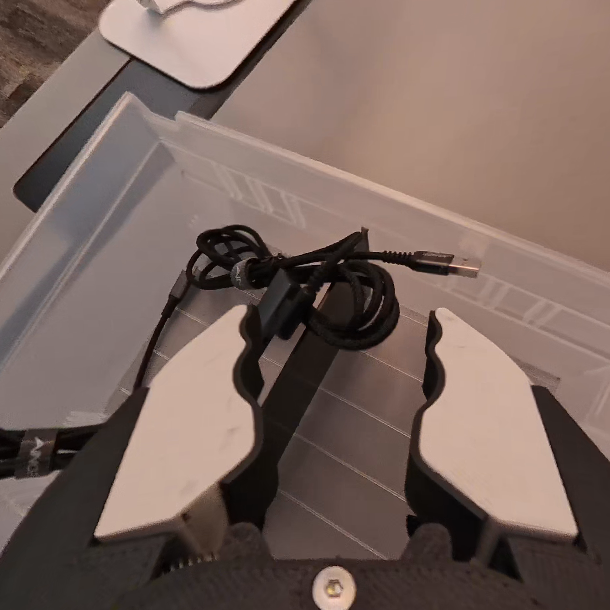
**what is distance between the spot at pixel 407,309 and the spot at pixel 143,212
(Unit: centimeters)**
approx 17.7 centimeters

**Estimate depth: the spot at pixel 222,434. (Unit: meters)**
Maybe 0.078 meters.

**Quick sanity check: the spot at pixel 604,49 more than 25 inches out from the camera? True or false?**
False

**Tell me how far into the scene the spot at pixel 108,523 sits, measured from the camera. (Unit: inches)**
The spot at pixel 108,523 sits about 2.5 inches away.

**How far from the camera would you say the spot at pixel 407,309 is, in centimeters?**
Estimated at 24.2 centimeters.

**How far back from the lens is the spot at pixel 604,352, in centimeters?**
The spot at pixel 604,352 sits about 15.6 centimeters away.

